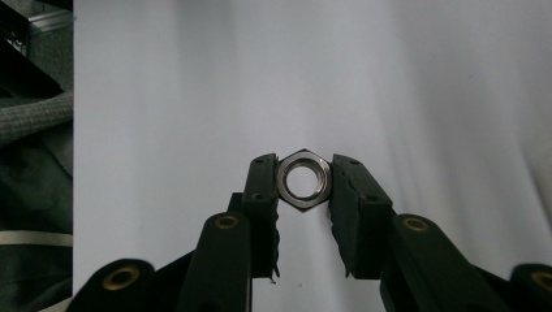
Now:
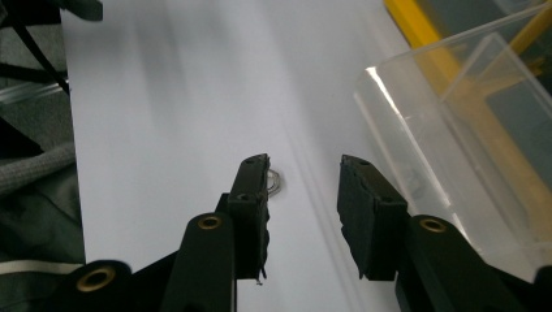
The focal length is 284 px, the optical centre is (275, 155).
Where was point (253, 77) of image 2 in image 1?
[336, 24]
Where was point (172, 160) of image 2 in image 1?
[202, 139]
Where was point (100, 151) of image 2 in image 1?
[106, 111]
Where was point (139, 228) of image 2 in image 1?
[149, 232]
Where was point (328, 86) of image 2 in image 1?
[461, 52]
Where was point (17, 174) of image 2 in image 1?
[13, 123]
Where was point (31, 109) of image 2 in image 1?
[67, 40]
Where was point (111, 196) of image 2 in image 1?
[115, 179]
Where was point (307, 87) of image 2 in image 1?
[424, 50]
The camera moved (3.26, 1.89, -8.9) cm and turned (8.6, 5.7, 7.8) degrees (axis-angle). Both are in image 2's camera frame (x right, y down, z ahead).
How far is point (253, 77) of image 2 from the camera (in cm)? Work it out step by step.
Same point in image 1: (336, 24)
Lens distortion: small
Corrected for the turn = (336, 24) rotated by (-8.6, -5.7, -7.8) degrees = (290, 69)
Shift in x = 290 − 253 = 37 px
Pixels from centre = 290 − 275 = 15 px
Depth = (focal length × move right − pixels from centre × move ahead) / shift = (284 × 3.26 − 15 × (-8.9)) / 37 = (925.84 − (-133.5)) / 37 = 1059.34 / 37 = 28.6 cm
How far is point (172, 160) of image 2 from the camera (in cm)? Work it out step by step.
Same point in image 1: (202, 139)
Lens distortion: small
Corrected for the turn = (202, 139) rotated by (-8.6, -5.7, -7.8) degrees = (172, 194)
Shift in y = 194 − 160 = 34 px
Pixels from centre = 194 − 155 = 39 px
Depth = (focal length × move down − pixels from centre × move ahead) / shift = (284 × 1.89 − 39 × (-8.9)) / 34 = (536.76 − (-347.1)) / 34 = 883.86 / 34 = 26.0 cm
